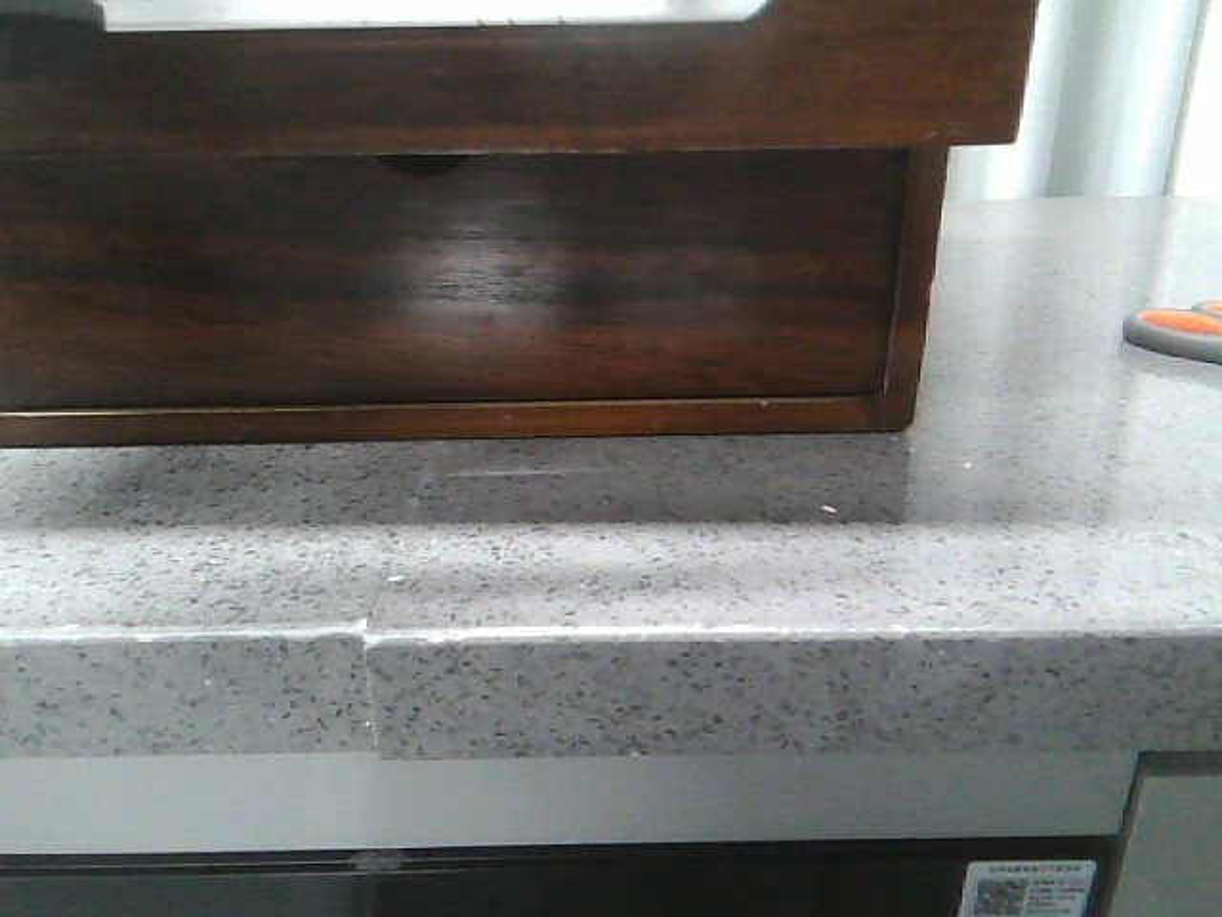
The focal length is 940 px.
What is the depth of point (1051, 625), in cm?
23.8
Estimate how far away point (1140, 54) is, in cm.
79.0
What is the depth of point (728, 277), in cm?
32.6
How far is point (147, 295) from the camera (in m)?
0.326
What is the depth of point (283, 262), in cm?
32.2
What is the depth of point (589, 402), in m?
0.345
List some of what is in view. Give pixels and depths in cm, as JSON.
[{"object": "dark wooden drawer cabinet", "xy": [147, 298], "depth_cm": 32.6}, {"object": "lower wooden drawer", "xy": [697, 274], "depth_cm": 32.5}]
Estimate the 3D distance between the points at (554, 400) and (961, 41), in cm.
18.1
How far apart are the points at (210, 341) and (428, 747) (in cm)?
17.2
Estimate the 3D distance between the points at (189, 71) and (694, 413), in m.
0.195
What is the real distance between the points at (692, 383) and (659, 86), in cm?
13.8
